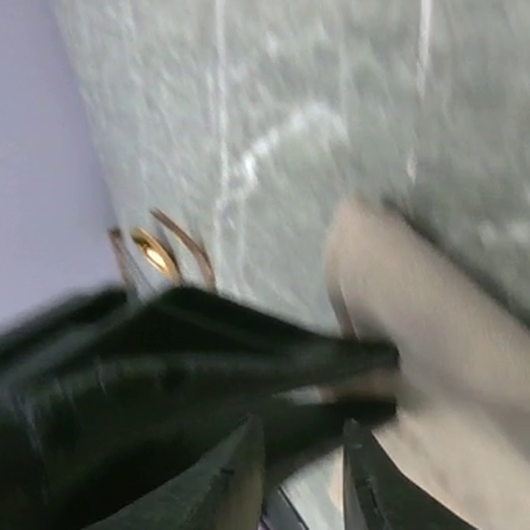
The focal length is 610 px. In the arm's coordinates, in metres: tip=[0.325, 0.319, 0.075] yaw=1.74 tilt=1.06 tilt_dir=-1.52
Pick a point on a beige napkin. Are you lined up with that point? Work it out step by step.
Beige napkin: at (501, 431)
Where the gripper would land, going straight down: (455, 366)
Gap right in the picture ≈ 0.021 m
Gap up in the picture ≈ -0.006 m
Picture right, in the arm's axes = (cos(yaw), sin(yaw)) = (cos(1.74), sin(1.74)) = (-0.168, 0.986)
Picture up, in the arm's axes = (-sin(yaw), cos(yaw)) = (-0.986, -0.168)
Move = gap right × picture right + gap up × picture up = 0.021 × (-0.168, 0.986) + (-0.006) × (-0.986, -0.168) = (0.002, 0.022) m
Target = tip + move = (0.325, 0.319) + (0.002, 0.022) = (0.327, 0.341) m
Length of the move = √(0.002² + 0.022²) = 0.022 m
Lined up (within 0.02 m)? 0.022 ≥ 0.02, so no
